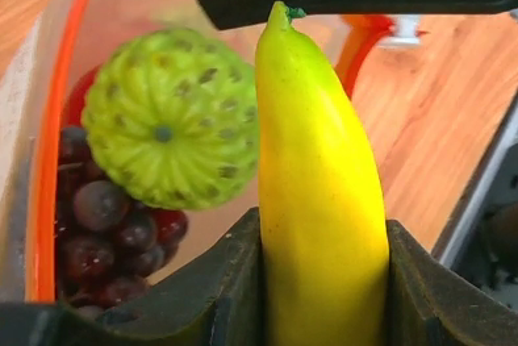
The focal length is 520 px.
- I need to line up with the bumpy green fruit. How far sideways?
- Close to 2.4 inches left.
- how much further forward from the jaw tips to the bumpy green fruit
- Approximately 2.1 inches.
